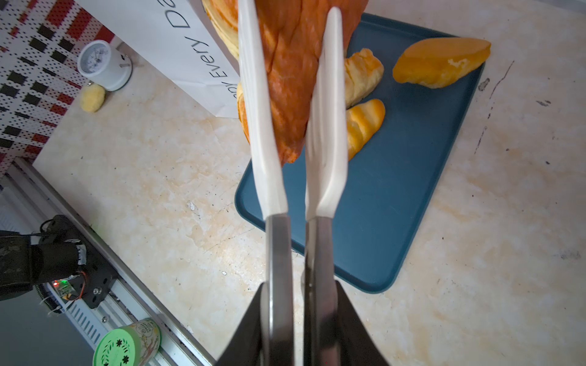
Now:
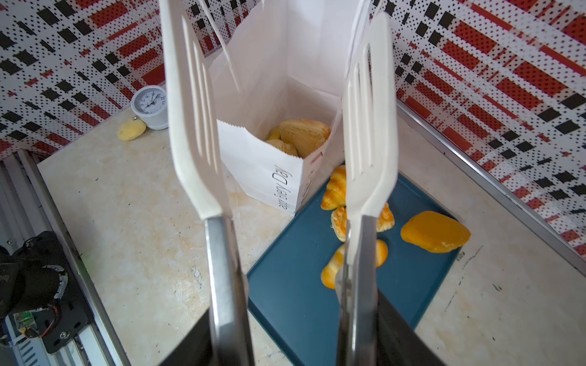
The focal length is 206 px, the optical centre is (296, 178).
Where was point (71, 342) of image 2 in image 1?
[107, 296]
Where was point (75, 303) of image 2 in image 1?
[98, 264]
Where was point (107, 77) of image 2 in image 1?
[53, 56]
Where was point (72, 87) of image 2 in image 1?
[25, 77]
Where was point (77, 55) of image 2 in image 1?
[8, 37]
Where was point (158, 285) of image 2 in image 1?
[161, 228]
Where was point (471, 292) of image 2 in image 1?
[507, 120]
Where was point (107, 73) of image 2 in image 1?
[51, 51]
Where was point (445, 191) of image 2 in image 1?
[449, 17]
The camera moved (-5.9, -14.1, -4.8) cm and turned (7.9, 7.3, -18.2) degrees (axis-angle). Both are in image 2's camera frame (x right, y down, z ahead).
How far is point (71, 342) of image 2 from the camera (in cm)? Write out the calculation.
In image 1: (107, 296)
Lens distortion: small, but non-square pixels can throw off triangulation
Depth ~ 35.1 cm
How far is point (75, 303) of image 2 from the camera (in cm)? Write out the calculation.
In image 1: (98, 264)
Lens distortion: small, but non-square pixels can throw off triangulation
Depth ~ 36.1 cm
